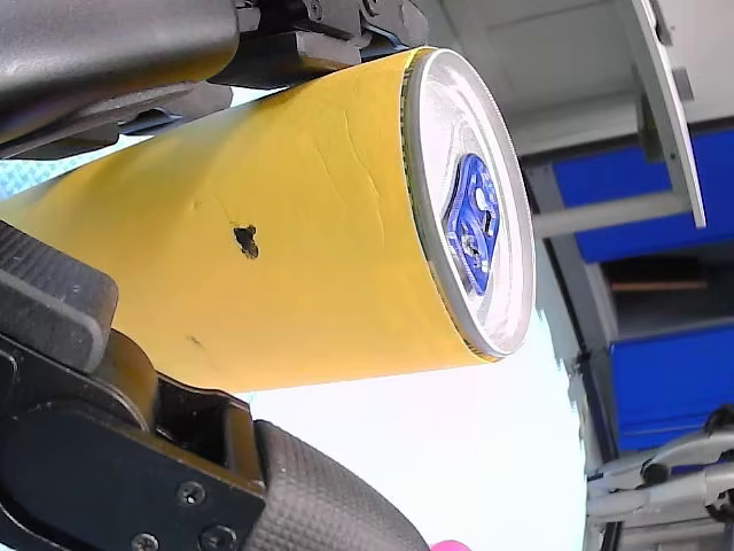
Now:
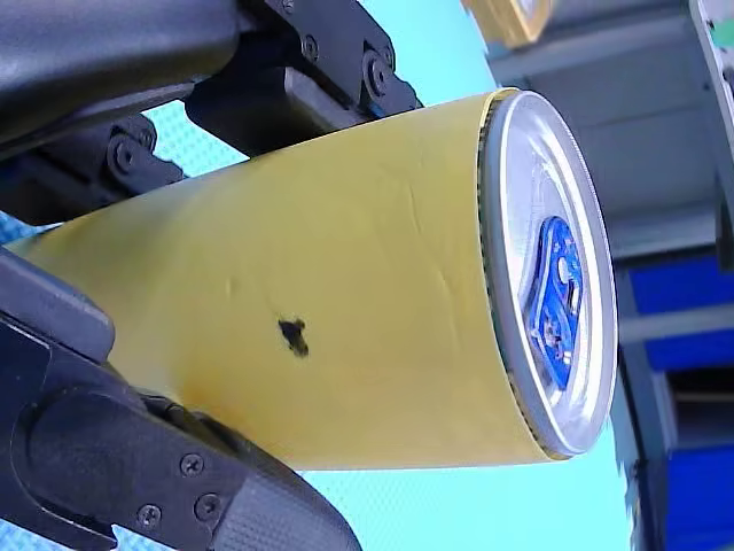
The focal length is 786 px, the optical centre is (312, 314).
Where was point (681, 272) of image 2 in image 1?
[606, 164]
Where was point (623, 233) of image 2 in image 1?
[546, 125]
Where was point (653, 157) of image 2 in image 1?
[567, 54]
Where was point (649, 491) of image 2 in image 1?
[595, 384]
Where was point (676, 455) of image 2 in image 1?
[618, 346]
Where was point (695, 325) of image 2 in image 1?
[624, 215]
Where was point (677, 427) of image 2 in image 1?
[616, 318]
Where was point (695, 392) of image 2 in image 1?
[632, 281]
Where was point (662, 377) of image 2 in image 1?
[596, 268]
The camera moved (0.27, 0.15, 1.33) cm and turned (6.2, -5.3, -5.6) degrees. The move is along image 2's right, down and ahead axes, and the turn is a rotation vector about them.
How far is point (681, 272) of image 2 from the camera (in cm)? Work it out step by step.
In image 1: (606, 164)
Lens distortion: too large to triangulate
Estimated depth ≈ 247.7 cm
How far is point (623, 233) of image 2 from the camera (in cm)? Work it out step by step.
In image 1: (546, 125)
Lens distortion: too large to triangulate
Estimated depth ≈ 251.1 cm
